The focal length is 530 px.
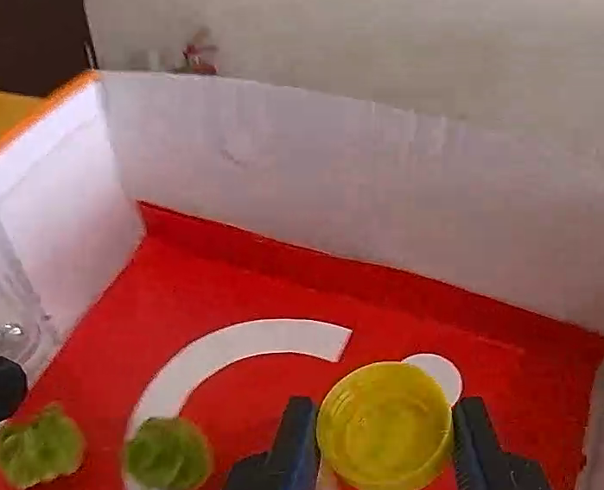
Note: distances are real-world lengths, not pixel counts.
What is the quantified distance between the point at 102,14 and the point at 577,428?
4.820 feet

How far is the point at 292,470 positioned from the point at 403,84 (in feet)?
3.696

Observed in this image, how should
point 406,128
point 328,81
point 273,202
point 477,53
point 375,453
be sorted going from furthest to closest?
point 328,81 → point 477,53 → point 273,202 → point 406,128 → point 375,453

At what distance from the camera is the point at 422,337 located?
0.229 meters

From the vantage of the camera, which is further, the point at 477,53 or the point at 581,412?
the point at 477,53

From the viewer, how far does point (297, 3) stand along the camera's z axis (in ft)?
3.555

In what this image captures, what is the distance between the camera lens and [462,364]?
0.715ft

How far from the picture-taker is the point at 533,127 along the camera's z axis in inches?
41.76

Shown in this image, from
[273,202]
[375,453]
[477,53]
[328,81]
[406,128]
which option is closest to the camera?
[375,453]

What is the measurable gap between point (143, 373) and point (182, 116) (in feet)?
0.376

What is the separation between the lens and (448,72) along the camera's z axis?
105.9 cm

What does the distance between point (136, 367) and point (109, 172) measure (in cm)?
9.4

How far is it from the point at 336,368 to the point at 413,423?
0.380 feet

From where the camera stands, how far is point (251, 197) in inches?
8.97

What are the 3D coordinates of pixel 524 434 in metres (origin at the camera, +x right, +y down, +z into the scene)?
(0.089, 0.077, 0.194)

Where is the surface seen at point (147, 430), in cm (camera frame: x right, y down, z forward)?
(-6.1, 6.9, 19.0)

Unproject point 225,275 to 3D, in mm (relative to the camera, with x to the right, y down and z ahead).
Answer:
(-38, 15, 264)

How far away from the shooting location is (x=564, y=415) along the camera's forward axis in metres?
0.196

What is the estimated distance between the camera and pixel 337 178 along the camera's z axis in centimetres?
20.1

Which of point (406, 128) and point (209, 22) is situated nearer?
point (406, 128)

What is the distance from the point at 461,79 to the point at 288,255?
3.118ft

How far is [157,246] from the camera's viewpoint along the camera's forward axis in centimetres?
28.1

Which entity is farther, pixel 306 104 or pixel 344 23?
pixel 344 23
